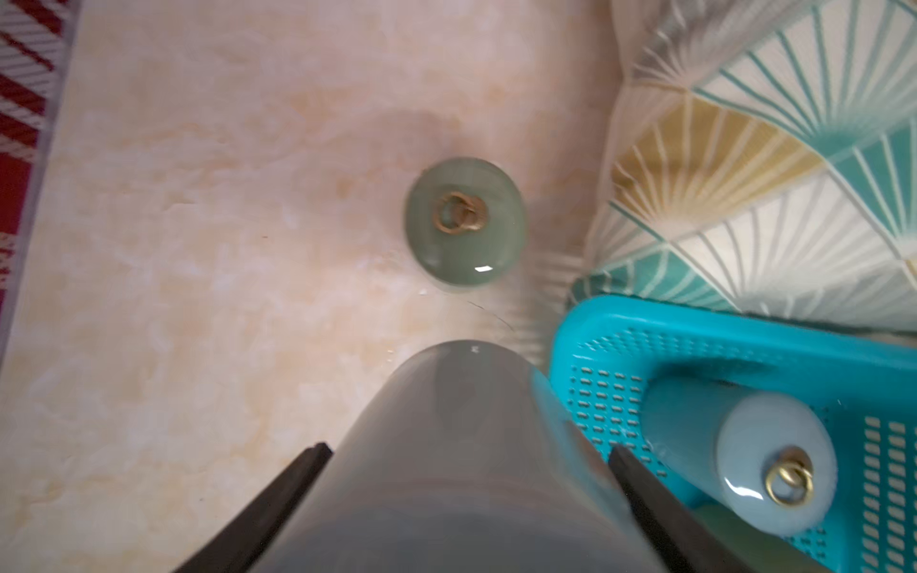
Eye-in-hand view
For my lab report, what is the width of the green canister @ (x=466, y=221)? Tell me briefly.
Answer:
It's about 7.7 centimeters across.
Quick one: depth of the green canister @ (x=466, y=221)? Tell me briefly.
Answer:
Close to 19.3 centimeters.
